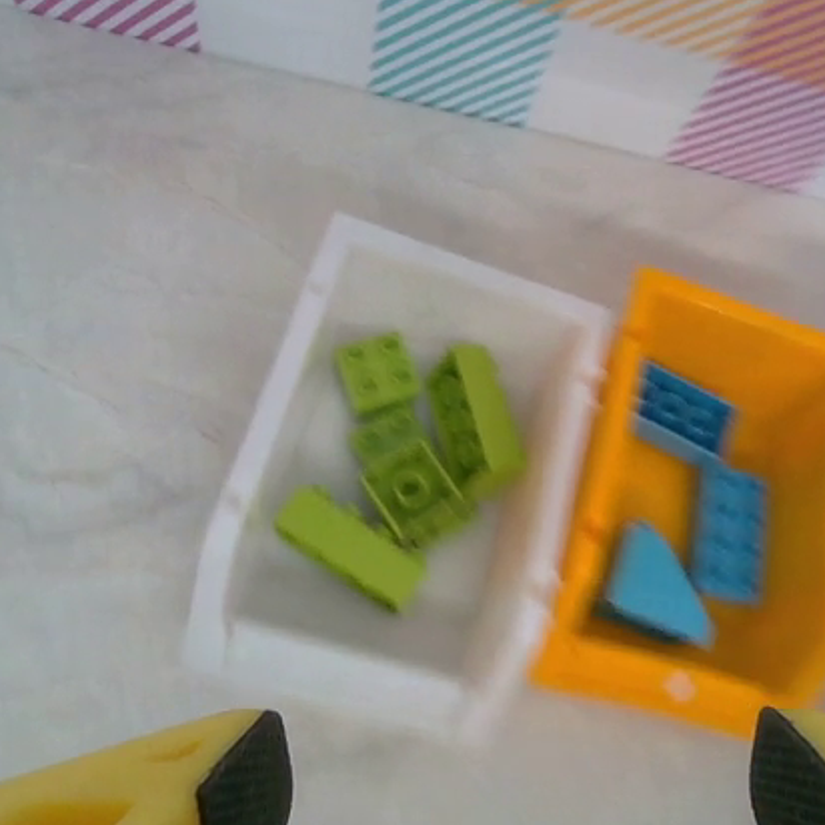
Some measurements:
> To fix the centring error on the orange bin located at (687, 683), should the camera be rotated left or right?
Right.
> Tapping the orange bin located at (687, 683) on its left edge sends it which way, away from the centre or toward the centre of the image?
Away from the centre.
